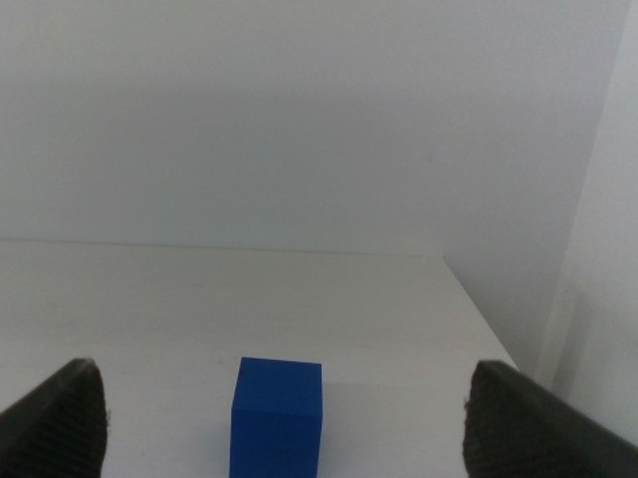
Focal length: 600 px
quick one: wrist camera frame, up or down for the fingers to point at the blue cube

down

What's the distance to the blue cube from the camera position (centimetres)? No need to be exact. Spell it out.

thirty-two centimetres

